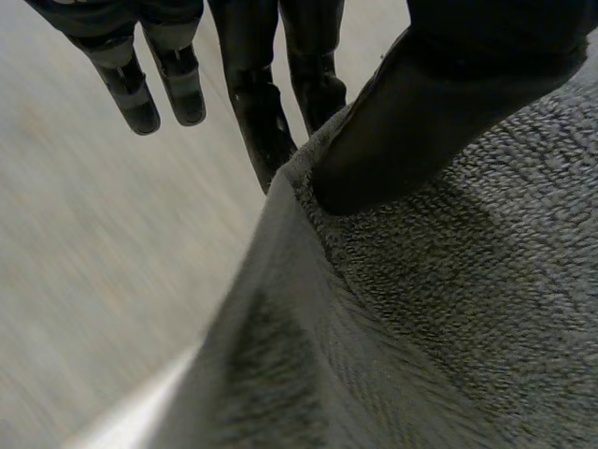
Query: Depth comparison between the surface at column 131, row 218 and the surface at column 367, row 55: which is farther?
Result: The surface at column 367, row 55.
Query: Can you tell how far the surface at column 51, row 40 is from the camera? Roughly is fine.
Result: 19 inches.
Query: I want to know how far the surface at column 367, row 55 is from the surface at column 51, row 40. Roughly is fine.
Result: 19 inches.
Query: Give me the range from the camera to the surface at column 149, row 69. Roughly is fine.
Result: 21 inches.
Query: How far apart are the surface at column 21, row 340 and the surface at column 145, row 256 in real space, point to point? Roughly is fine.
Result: 8 inches.
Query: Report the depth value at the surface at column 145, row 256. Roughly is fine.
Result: 22 inches.
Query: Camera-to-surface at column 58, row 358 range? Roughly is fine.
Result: 21 inches.
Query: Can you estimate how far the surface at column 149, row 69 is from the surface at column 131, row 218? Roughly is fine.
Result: 9 inches.
